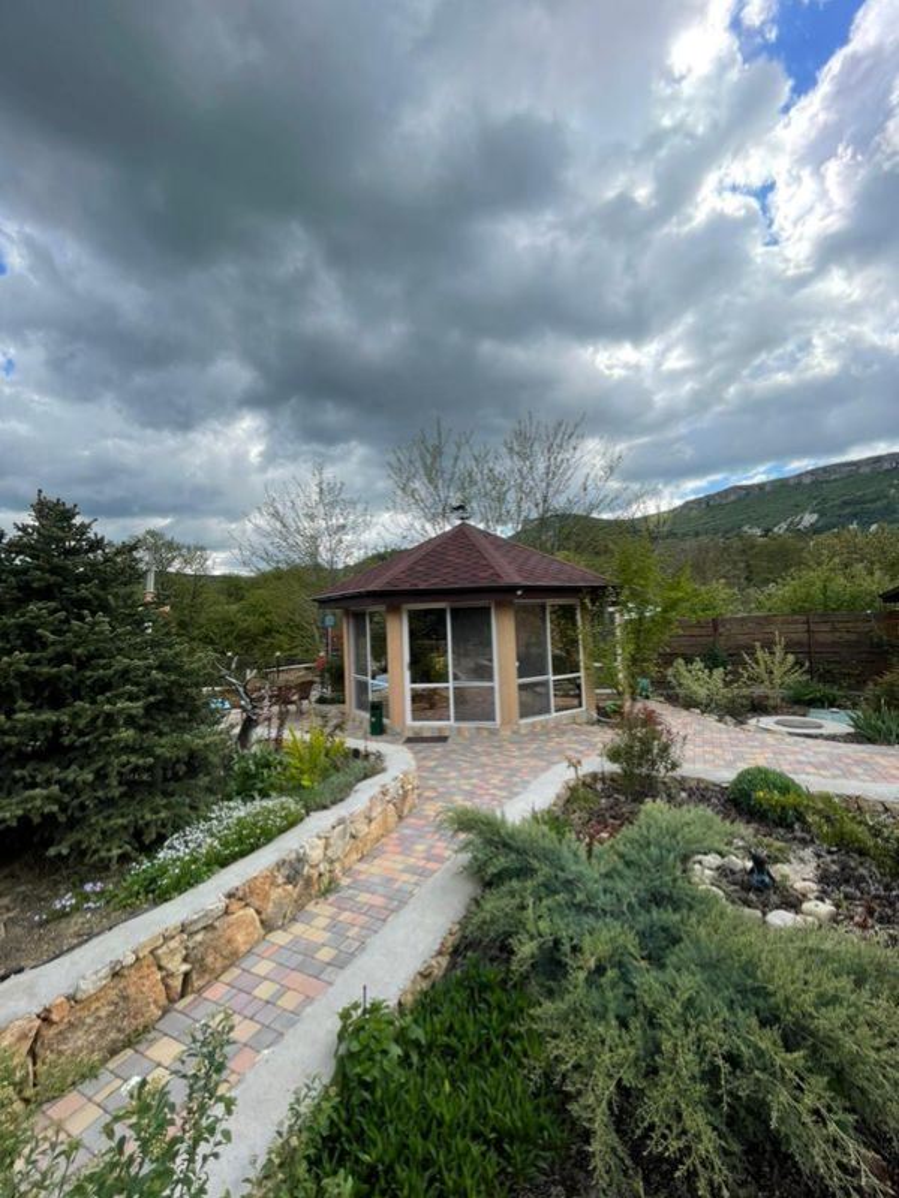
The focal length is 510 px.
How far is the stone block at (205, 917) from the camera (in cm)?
316.0
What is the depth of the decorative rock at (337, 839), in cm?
428.5
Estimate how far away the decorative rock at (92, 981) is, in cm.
259.8
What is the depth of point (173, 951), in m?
2.98
